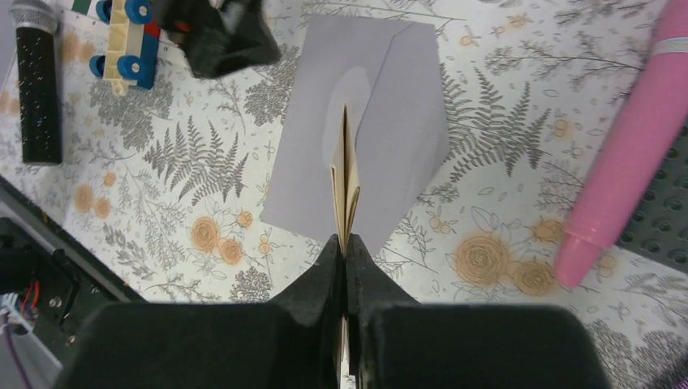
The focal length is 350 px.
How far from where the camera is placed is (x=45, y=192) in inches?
19.75

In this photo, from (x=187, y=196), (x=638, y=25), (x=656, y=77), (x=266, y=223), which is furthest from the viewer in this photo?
(x=187, y=196)

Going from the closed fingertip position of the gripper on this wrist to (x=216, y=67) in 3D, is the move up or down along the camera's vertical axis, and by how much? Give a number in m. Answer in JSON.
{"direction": "up", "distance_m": 0.116}

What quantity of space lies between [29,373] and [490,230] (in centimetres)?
64.2

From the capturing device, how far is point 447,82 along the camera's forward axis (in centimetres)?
30.6

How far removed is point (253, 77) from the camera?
0.38 meters

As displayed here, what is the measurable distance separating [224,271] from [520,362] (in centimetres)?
38.8

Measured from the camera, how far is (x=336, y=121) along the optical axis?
1.122 ft

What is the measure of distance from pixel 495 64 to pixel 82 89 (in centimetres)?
53.0

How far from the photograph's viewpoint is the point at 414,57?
1.042 ft

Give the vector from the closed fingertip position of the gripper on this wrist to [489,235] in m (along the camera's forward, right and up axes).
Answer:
(0.139, 0.118, -0.012)

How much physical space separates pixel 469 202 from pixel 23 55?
601 mm

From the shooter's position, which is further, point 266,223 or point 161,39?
point 161,39

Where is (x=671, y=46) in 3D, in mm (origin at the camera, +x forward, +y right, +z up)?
(225, 209, 98)

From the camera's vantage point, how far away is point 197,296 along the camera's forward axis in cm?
39.4

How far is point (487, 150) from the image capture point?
292 millimetres

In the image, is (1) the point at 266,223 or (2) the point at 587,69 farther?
(1) the point at 266,223

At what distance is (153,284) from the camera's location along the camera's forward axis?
419mm

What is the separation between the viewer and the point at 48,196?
19.65 inches

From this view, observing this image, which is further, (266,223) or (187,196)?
(187,196)

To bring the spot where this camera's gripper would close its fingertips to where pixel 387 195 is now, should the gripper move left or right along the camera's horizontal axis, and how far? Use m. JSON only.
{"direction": "right", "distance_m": 0.037}

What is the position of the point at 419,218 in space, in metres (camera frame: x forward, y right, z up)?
(0.310, 0.064, -0.018)

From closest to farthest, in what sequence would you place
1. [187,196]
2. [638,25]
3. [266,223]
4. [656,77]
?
[656,77]
[638,25]
[266,223]
[187,196]

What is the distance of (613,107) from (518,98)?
0.220ft

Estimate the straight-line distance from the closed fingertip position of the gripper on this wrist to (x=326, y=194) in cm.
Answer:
19.5

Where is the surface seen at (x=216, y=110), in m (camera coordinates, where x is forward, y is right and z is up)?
(0.396, -0.149, 0.100)

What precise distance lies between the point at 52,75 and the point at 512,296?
631 millimetres
